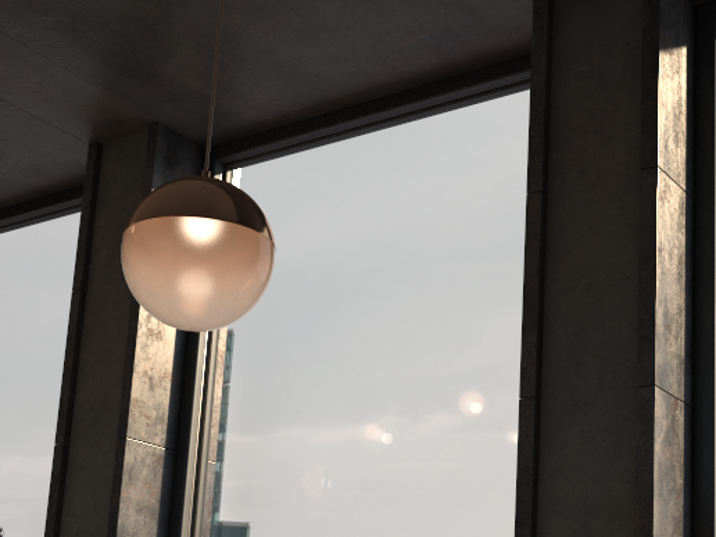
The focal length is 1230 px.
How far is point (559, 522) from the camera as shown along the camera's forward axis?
3213mm

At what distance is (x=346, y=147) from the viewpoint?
4.44 m

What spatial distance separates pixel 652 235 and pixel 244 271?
1.74m

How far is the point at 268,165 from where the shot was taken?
4.64 m

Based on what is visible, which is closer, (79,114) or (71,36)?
(71,36)

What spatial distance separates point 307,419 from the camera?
4160mm

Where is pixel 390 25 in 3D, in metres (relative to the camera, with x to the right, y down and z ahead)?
(0.10, -0.74, 3.94)

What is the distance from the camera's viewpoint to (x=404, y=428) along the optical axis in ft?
12.9

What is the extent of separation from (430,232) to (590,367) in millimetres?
959

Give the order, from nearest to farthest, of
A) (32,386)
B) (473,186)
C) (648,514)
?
(648,514)
(473,186)
(32,386)

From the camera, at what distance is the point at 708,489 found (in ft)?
10.7

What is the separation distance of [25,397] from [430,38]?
7.62 feet

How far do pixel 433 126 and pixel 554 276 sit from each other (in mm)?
962

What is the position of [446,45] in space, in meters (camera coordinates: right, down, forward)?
(0.27, -0.70, 4.03)

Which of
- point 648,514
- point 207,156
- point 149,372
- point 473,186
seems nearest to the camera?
point 207,156

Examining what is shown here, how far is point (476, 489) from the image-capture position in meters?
3.70

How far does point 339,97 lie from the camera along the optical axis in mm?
4394

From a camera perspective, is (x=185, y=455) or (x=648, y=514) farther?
(x=185, y=455)

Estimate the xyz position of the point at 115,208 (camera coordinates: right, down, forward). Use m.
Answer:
(-0.92, -0.23, 4.67)

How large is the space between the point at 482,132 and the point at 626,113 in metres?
0.69

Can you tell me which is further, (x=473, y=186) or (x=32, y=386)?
(x=32, y=386)

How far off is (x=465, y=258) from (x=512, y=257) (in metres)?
0.17

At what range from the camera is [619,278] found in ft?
11.0
